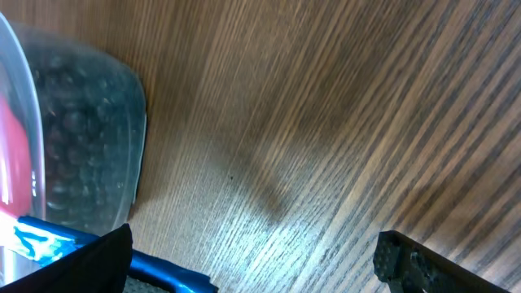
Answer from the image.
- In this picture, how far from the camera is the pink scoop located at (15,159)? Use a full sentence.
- In camera coordinates, the pink scoop located at (15,159) has a depth of 9.6cm.
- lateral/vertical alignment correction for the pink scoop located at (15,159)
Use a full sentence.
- Getting the TCP in line with the pink scoop located at (15,159) takes 9.0cm left and 2.7cm up.
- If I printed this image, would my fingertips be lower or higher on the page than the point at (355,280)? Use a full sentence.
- The fingertips are higher in the image.
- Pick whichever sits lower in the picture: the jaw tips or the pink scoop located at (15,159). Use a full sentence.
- The jaw tips are lower in the picture.
